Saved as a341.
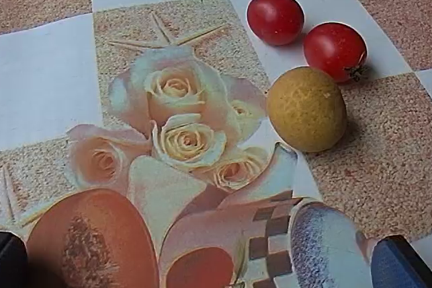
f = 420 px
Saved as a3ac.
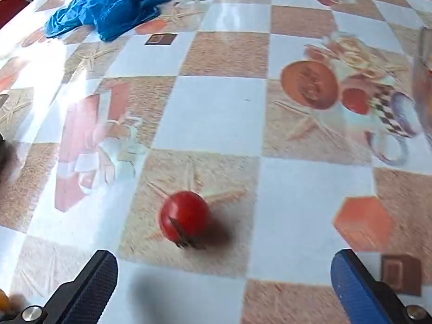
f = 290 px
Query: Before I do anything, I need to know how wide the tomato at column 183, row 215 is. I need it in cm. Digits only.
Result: 2.4
